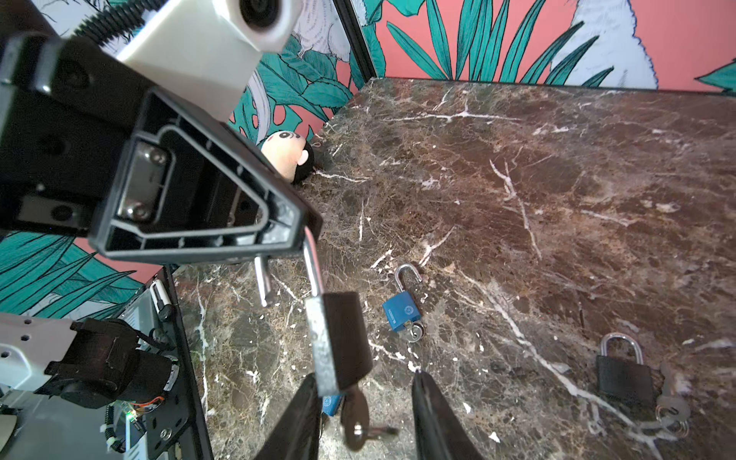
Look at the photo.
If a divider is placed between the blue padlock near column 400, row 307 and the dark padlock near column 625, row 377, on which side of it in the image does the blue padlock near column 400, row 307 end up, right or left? left
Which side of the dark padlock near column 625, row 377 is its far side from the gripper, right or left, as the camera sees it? right
